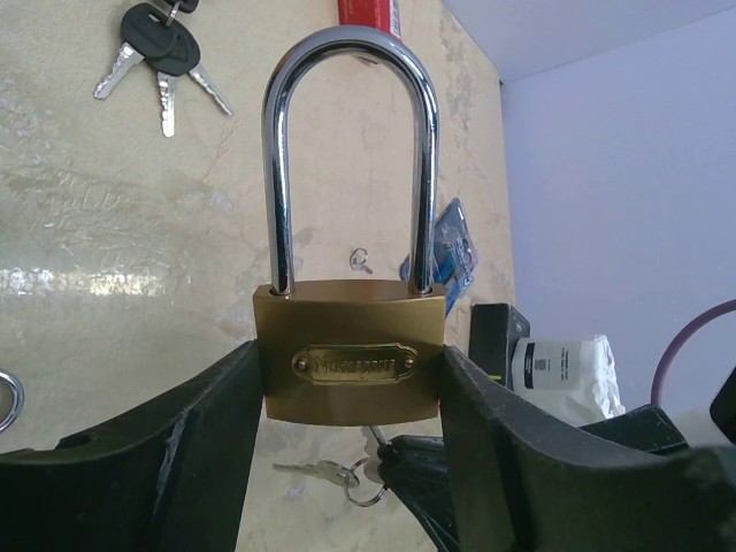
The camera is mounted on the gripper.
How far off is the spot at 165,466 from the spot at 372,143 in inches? 16.2 inches
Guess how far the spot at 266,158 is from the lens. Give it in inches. 4.5 inches
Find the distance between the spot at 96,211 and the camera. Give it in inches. 8.9 inches
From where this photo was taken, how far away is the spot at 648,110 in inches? 29.2 inches
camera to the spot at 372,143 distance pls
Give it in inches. 17.7 inches
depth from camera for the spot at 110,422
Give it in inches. 3.3 inches
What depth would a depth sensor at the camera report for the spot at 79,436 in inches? 3.0 inches
